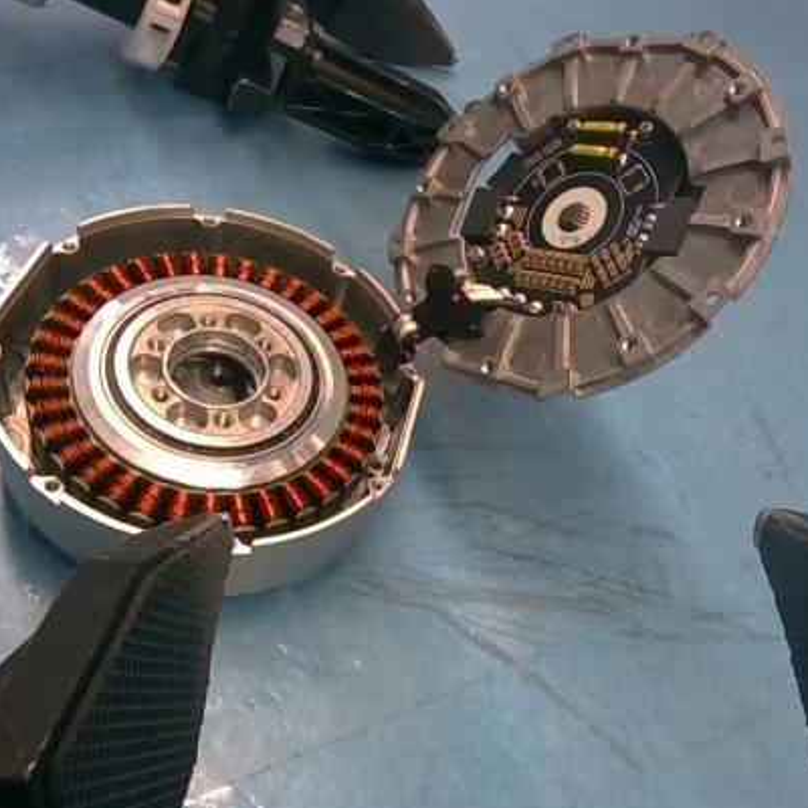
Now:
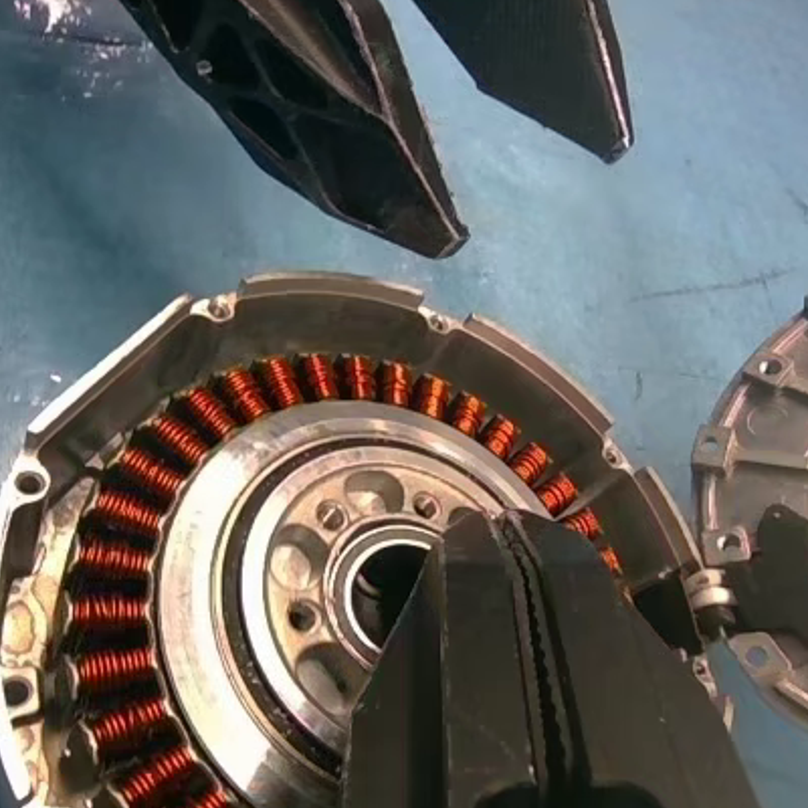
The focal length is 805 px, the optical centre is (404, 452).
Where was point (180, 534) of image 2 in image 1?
[79, 363]
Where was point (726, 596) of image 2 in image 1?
[414, 326]
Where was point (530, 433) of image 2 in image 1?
[290, 272]
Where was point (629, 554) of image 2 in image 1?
[367, 326]
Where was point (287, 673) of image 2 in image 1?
[153, 417]
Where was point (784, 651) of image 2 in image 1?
[445, 343]
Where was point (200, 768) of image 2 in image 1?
[118, 463]
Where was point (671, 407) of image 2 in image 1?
hidden
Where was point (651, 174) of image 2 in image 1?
hidden
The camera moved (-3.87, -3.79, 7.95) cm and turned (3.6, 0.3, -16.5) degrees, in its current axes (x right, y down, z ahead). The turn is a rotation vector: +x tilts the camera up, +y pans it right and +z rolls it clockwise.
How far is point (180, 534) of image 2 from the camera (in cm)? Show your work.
In image 1: (79, 363)
Lens distortion: small
Corrected for the turn = (79, 363) rotated by (-3.6, -0.3, 16.5) degrees = (108, 325)
Parallax in y = 325 - 534 = -209 px
Pixels from centre = 325 - 452 = -127 px
Depth = (focal length * move down - pixels from centre * move ahead) / parallax = (805 * (-3.79) - (-127) * 7.95) / (-209) = (-3050.95 - (-1009.65)) / (-209) = -2041.3 / (-209) = 9.8 cm
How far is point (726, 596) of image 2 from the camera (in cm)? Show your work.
In image 1: (414, 326)
Lens distortion: small
Corrected for the turn = (414, 326) rotated by (-3.6, -0.3, 16.5) degrees = (438, 384)
Parallax in x = 438 - 726 = -288 px
Pixels from centre = 438 - 404 = 34 px
Depth = (focal length * move right - pixels from centre * move ahead) / parallax = (805 * (-3.87) - 34 * 7.95) / (-288) = (-3115.35 - 270.3) / (-288) = -3385.65 / (-288) = 11.8 cm
